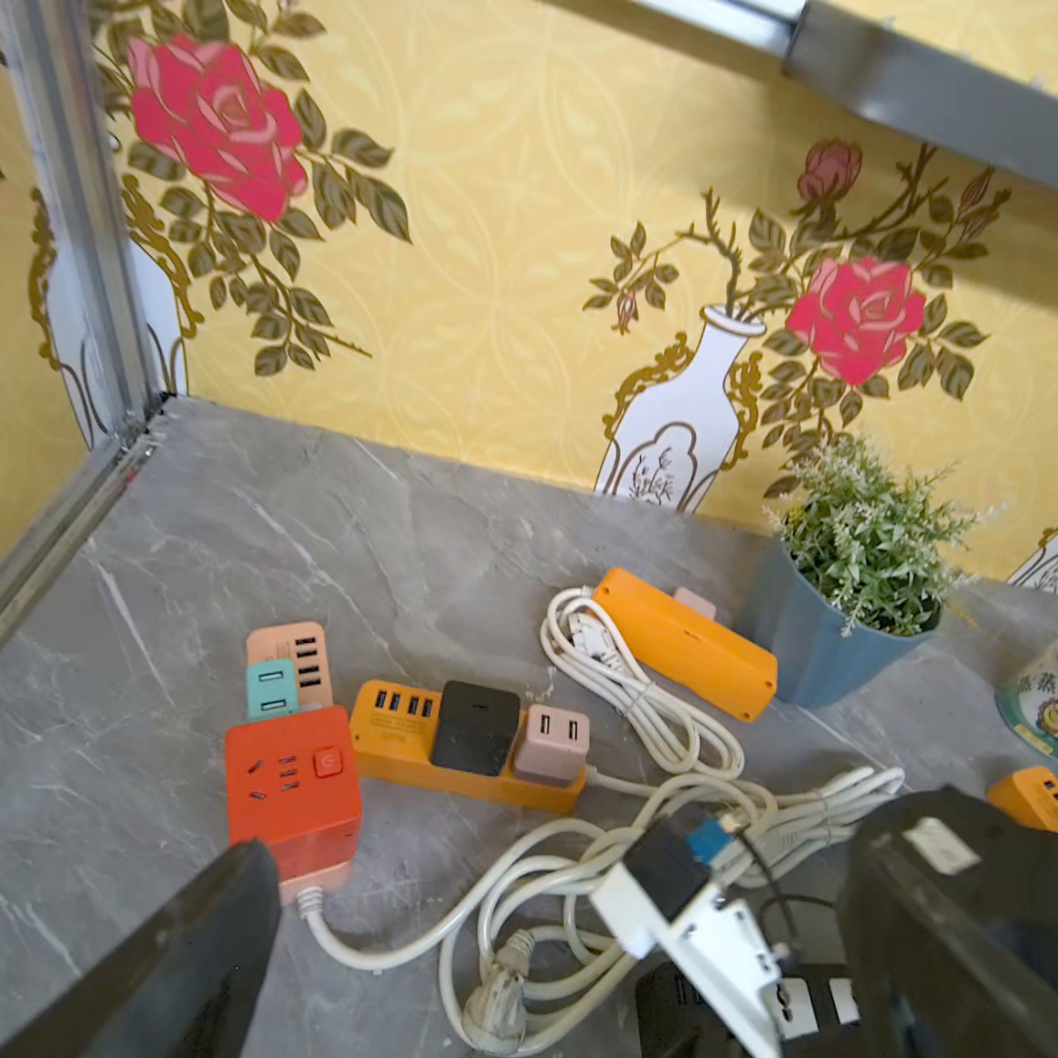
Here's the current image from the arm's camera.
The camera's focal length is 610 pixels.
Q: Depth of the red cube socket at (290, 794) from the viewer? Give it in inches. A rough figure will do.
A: 12in.
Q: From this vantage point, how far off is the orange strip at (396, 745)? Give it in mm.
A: 392mm.
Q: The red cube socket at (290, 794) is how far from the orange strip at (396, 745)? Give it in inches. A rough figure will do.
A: 4in.
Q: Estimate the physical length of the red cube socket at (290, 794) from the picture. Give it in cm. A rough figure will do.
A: 9cm.
